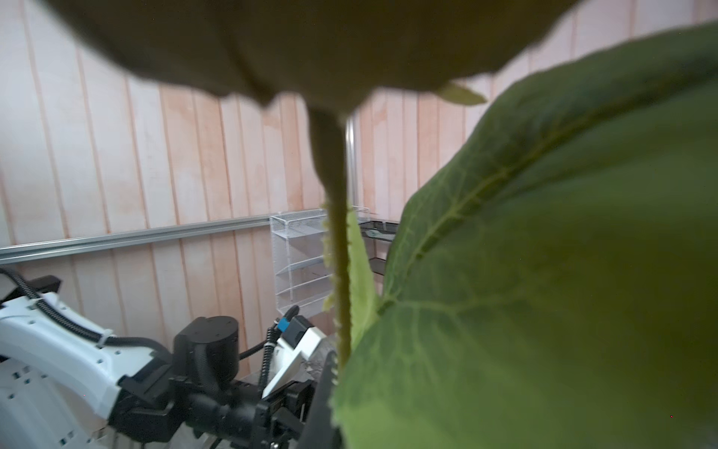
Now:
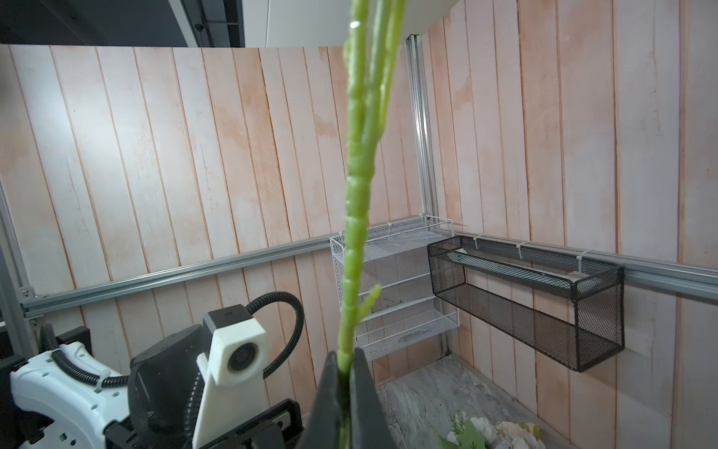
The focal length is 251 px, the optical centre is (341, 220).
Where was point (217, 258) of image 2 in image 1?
[154, 227]
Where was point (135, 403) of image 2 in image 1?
moved
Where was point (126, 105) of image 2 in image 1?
[54, 52]
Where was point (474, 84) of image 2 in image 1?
[388, 109]
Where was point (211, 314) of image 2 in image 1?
moved
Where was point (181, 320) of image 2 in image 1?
[104, 290]
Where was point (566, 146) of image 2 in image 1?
[440, 161]
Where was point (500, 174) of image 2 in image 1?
[402, 176]
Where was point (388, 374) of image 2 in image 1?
hidden
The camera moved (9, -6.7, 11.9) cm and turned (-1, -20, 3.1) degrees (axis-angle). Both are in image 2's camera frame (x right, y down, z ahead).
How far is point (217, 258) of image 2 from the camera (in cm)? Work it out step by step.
Same point in image 1: (154, 227)
Lens distortion: small
Corrected for the turn = (154, 227) rotated by (1, 20, -3.1) degrees = (266, 228)
Shift in x = 266 - 217 = 49 px
Pixels from centre = 266 - 341 = -75 px
Depth = (focal length * move right - pixels from centre * move ahead) / shift = (251 * 9 - (-75) * 11.9) / 49 = (2259 - (-892.5)) / 49 = 3151.5 / 49 = 64.3 cm
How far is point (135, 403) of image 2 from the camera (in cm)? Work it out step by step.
Same point in image 1: it moved, so can't triangulate
Depth by eye: about 22.2 cm
